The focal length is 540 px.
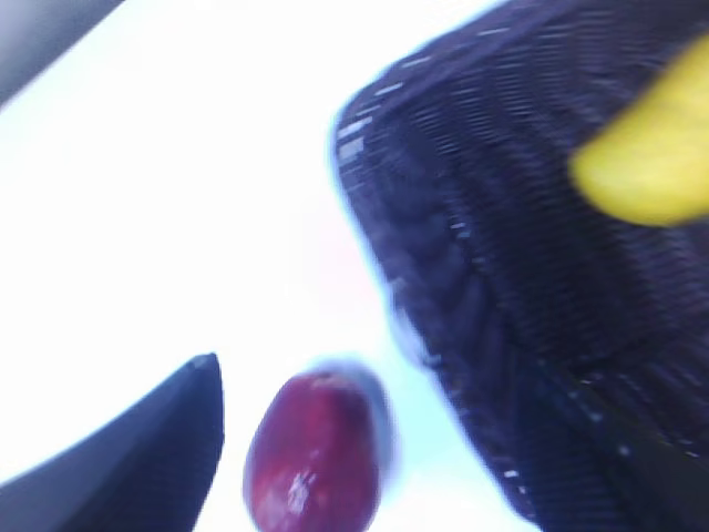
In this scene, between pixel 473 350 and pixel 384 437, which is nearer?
pixel 473 350

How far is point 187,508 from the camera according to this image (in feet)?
0.33

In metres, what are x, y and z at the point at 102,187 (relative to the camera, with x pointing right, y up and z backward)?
(-0.159, 0.039, -0.340)

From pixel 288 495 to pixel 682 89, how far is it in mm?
249

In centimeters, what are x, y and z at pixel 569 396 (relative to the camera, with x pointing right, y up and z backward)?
(3.8, -2.6, -9.7)

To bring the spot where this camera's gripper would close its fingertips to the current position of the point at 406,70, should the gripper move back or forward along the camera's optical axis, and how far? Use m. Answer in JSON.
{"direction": "forward", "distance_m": 0.098}

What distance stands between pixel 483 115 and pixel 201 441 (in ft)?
0.69

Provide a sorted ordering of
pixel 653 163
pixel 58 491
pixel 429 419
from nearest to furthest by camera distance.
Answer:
pixel 58 491 → pixel 653 163 → pixel 429 419

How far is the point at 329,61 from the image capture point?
0.31m

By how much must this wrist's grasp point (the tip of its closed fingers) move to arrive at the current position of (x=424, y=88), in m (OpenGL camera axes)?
(0.025, 0.099, -0.104)

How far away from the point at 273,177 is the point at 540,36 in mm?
163

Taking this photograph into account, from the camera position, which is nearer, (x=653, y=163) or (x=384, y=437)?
(x=653, y=163)

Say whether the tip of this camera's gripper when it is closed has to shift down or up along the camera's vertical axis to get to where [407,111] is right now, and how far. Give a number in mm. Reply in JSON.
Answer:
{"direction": "up", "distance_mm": 92}

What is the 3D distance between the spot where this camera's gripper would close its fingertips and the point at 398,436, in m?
0.21

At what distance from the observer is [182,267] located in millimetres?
333

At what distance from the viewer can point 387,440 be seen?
0.32m

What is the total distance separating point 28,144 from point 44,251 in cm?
6.8

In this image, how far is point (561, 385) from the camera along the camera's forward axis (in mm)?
102

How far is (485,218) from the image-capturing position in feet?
0.92

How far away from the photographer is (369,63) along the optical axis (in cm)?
30.6

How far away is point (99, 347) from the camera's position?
0.35 meters

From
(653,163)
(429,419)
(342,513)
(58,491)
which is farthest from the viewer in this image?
(429,419)

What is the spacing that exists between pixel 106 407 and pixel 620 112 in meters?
0.34

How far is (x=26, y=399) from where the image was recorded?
35.7 cm

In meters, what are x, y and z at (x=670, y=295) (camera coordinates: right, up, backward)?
(0.152, -0.022, -0.266)

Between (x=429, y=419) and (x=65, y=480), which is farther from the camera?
(x=429, y=419)

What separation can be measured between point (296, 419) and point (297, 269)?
0.288ft
